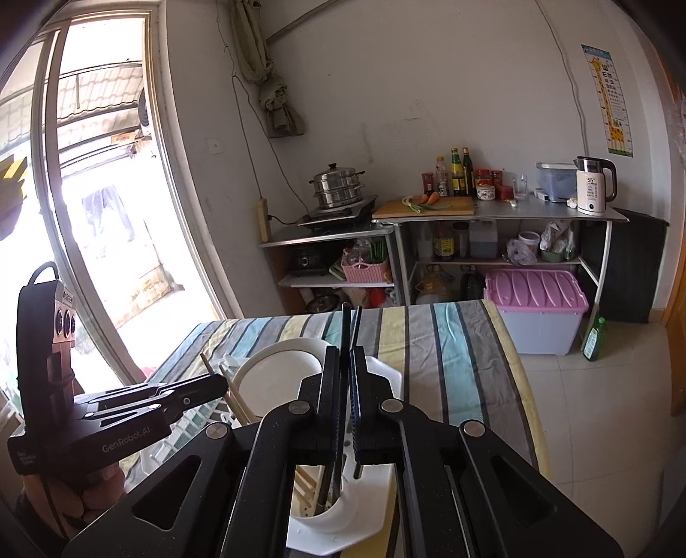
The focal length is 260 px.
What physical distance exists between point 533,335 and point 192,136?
72.47 inches

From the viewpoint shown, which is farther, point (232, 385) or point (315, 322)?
point (315, 322)

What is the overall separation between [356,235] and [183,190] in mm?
846

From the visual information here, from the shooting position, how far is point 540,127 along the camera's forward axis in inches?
34.72

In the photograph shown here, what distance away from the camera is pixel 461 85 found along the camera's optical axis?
3.174 feet

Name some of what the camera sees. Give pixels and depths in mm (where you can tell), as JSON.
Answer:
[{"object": "purple-lidded bin", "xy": [536, 309], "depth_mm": 905}, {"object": "cup", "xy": [339, 511], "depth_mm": 166}, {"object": "black chopstick", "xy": [344, 326]}]

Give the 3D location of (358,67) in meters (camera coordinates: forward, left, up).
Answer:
(1.115, -0.101, 1.259)

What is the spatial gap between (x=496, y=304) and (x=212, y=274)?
134.4 centimetres

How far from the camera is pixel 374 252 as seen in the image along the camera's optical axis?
3.976ft

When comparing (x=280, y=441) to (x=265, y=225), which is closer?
(x=280, y=441)

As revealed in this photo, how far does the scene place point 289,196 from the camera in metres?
1.557

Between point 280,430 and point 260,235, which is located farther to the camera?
point 260,235

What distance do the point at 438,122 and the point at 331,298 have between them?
3.888 ft

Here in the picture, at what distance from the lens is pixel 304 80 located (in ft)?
4.077

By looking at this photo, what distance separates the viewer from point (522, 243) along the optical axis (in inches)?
43.53

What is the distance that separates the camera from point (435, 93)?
1051 millimetres

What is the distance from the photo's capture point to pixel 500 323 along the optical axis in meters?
0.399

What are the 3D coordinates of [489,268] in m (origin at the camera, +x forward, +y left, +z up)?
(1.286, -0.818, 0.109)
